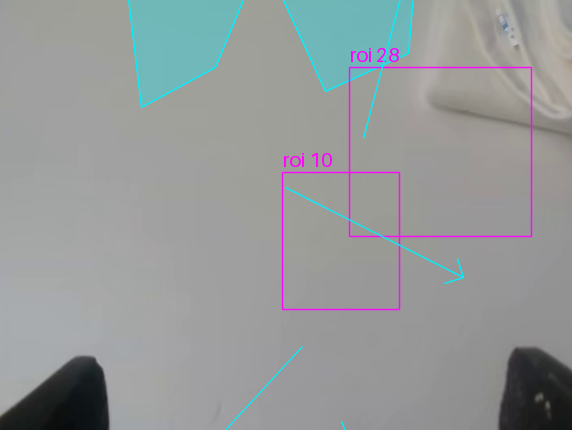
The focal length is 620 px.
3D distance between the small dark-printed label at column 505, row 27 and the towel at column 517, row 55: 0.026 meters
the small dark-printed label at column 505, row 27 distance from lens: 0.471 meters
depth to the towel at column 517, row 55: 0.463 meters
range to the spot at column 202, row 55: 0.506 meters
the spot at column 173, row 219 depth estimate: 0.454 meters
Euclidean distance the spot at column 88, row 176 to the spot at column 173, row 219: 0.076 meters
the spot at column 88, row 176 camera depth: 0.469 meters
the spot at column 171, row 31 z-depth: 0.516 meters
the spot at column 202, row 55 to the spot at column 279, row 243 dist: 0.174 meters
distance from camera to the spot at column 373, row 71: 0.495 meters
